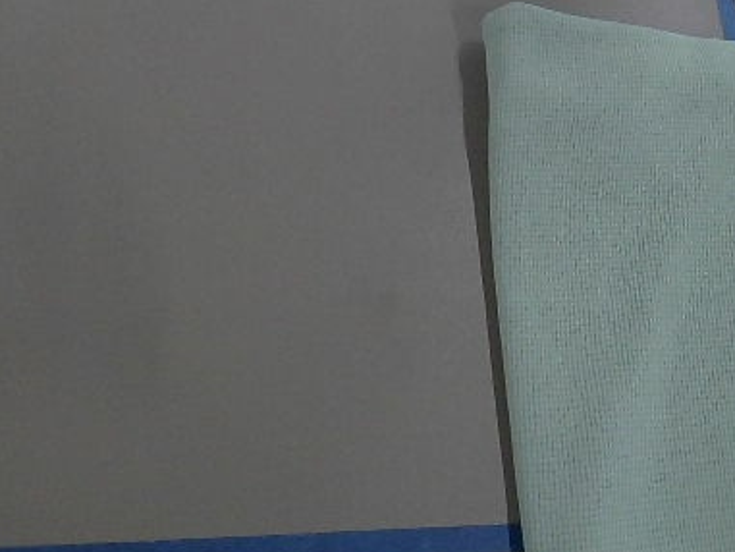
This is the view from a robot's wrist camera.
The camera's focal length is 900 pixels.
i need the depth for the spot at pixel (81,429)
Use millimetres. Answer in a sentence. Along the camera's viewing axis, the spot at pixel (81,429) is 314 mm out.
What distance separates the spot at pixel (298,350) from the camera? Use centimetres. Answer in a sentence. Along the camera's viewing axis, the spot at pixel (298,350) is 33.4 cm out.
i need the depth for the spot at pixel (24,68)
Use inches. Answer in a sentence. The spot at pixel (24,68) is at a depth of 13.6 in.
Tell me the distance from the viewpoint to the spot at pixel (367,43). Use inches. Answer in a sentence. The spot at pixel (367,43) is at a depth of 14.8 in.
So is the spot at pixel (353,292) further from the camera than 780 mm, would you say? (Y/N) N
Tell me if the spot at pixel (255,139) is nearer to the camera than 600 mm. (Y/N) Y
